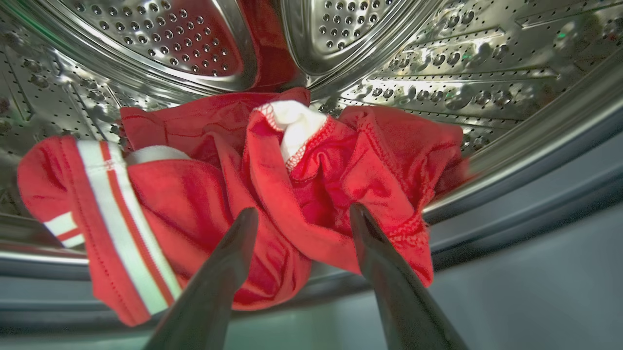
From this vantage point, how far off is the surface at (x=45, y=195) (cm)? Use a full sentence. The surface at (x=45, y=195) appears at a camera distance of 10.3 cm.
